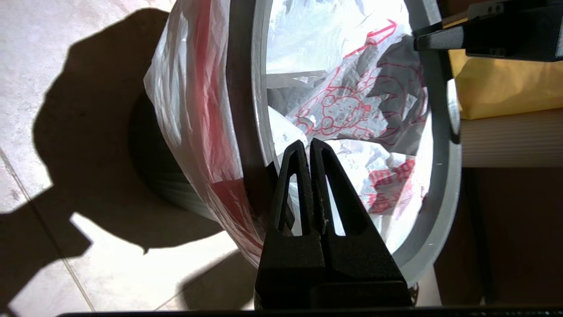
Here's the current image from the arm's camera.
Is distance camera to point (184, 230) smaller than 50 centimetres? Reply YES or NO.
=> YES.
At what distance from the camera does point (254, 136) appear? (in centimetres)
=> Roughly 11 centimetres.
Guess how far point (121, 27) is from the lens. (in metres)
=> Roughly 0.34 metres.
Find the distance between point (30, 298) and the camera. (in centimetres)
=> Roughly 28 centimetres.
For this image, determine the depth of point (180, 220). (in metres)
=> Roughly 0.38 metres.
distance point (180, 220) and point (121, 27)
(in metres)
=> Roughly 0.25 metres.
